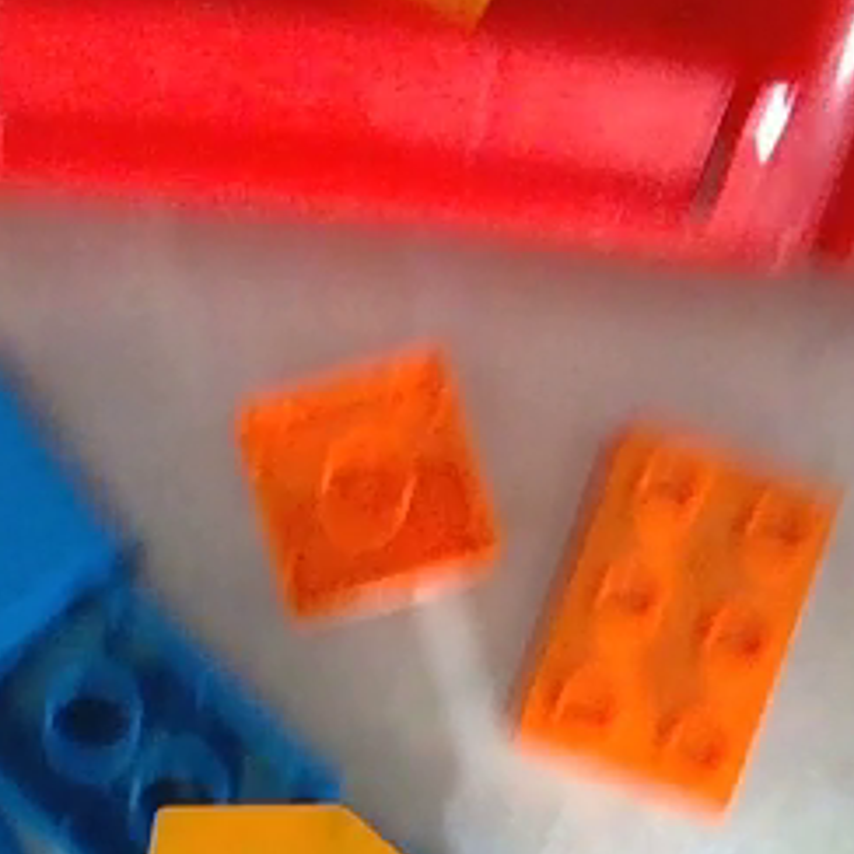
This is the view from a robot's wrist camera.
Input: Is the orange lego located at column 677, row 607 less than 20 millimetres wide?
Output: no
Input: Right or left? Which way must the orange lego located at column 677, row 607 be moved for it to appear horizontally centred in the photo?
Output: left
